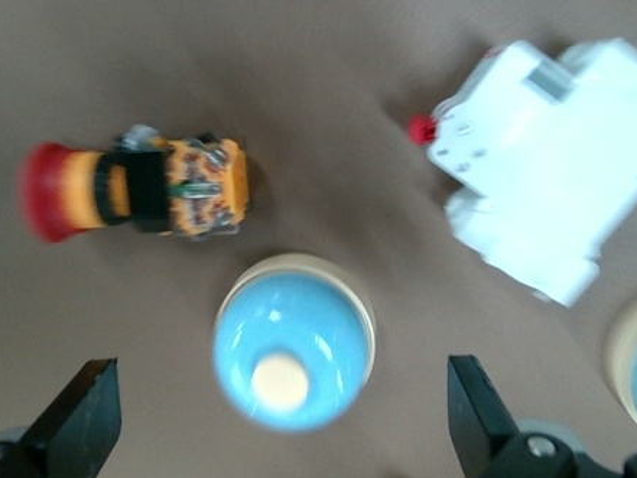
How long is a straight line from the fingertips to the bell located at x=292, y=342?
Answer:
My estimate: 2.8 centimetres.
